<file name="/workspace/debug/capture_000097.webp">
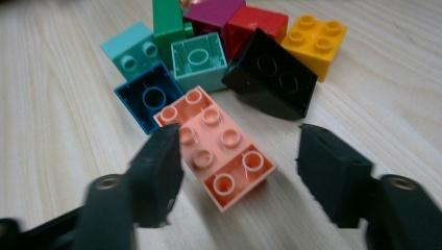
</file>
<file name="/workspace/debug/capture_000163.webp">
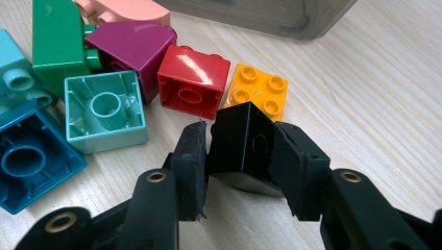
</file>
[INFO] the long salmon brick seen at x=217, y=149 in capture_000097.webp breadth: 3 centimetres
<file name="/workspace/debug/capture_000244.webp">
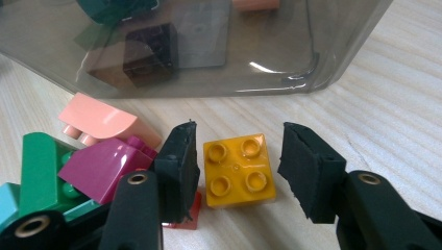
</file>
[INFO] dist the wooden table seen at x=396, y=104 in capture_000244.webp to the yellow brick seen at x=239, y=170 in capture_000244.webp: 10 centimetres
